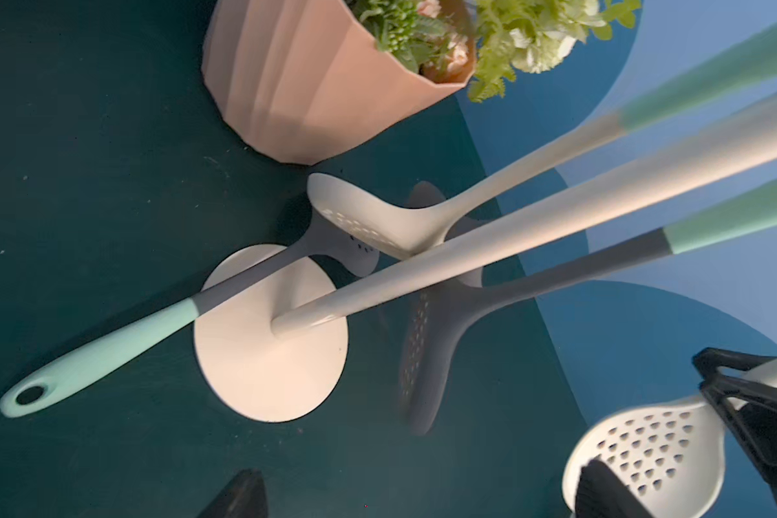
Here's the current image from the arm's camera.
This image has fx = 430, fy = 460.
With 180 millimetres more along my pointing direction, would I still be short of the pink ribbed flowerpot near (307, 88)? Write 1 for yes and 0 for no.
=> 1
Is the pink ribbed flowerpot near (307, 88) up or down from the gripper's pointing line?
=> up
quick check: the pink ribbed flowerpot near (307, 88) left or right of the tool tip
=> left
